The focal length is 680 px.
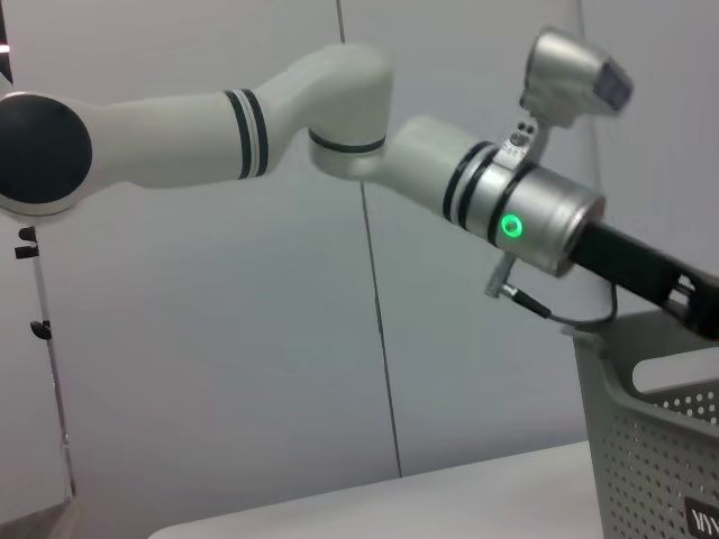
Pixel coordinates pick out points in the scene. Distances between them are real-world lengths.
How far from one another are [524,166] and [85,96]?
1.992ft

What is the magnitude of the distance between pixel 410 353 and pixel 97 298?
0.403 metres

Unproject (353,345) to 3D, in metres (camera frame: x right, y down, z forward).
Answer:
(-0.017, 0.095, 0.881)

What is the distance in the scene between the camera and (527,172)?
0.470 m

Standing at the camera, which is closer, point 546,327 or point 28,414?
point 546,327

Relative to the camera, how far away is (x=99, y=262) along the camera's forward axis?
0.857m

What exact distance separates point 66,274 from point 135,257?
0.281 feet

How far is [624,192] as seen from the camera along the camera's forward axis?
836 millimetres

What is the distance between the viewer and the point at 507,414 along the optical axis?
89.5cm

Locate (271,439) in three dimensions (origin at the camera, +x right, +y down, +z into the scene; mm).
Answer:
(-123, 217, 884)

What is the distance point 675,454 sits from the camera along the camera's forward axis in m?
0.393

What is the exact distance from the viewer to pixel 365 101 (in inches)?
19.36

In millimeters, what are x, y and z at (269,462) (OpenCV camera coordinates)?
(-126, 246, 885)

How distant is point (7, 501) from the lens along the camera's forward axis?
2.735m

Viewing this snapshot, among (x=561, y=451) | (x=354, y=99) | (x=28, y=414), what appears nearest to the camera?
(x=354, y=99)

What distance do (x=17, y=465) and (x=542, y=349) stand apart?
2542 mm

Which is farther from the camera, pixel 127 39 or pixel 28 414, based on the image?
pixel 28 414

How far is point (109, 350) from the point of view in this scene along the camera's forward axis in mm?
864

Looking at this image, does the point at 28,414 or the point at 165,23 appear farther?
the point at 28,414

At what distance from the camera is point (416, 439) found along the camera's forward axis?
0.893 m

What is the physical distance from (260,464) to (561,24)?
0.680 meters

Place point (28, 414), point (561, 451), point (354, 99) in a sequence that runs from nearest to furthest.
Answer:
1. point (354, 99)
2. point (561, 451)
3. point (28, 414)

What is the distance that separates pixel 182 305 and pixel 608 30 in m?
0.622
